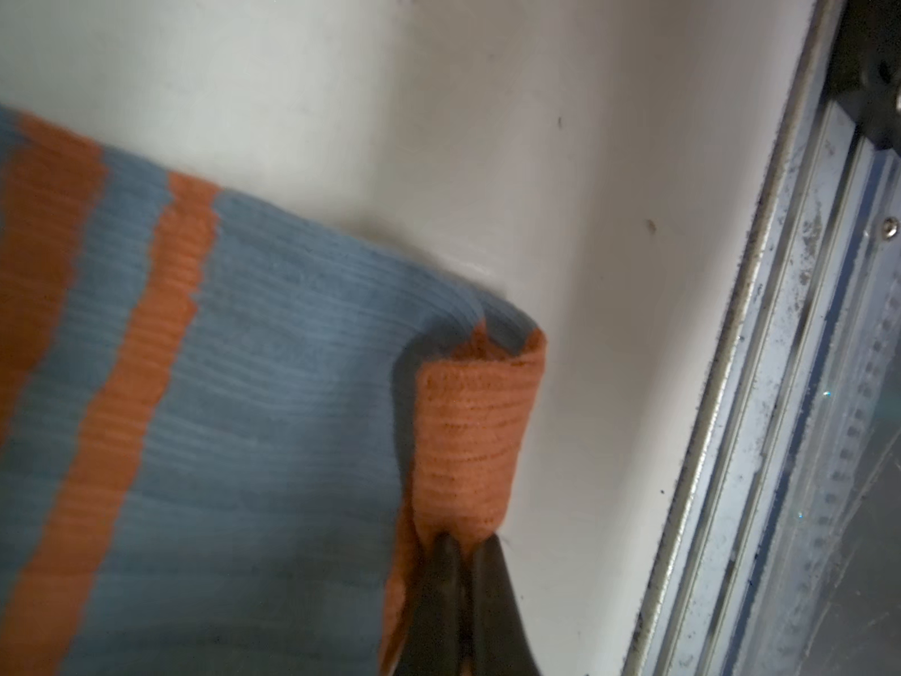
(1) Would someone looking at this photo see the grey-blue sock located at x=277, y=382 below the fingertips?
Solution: No
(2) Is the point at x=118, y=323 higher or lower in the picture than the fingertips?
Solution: Higher
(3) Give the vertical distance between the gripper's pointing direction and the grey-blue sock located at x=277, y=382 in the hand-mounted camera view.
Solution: Up: 4.8 cm
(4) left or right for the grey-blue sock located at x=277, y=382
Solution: Left
